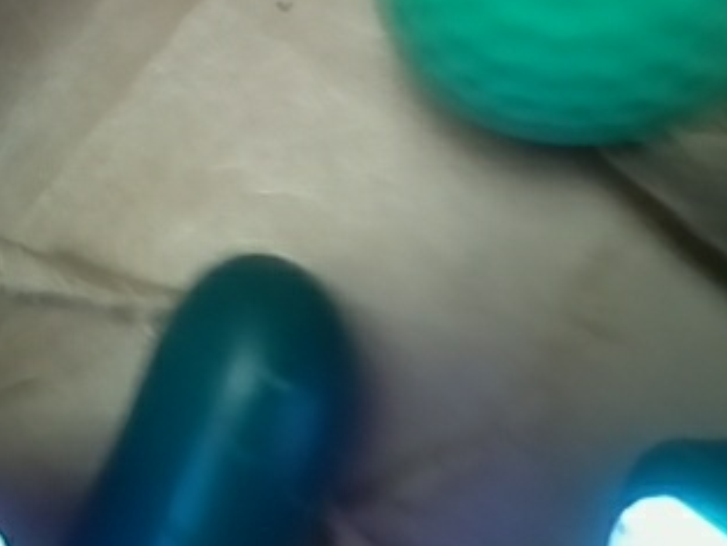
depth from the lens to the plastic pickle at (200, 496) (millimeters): 70
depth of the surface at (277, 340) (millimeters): 71
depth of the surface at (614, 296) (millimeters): 85
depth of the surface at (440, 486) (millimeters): 86
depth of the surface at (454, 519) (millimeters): 86
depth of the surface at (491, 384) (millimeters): 86
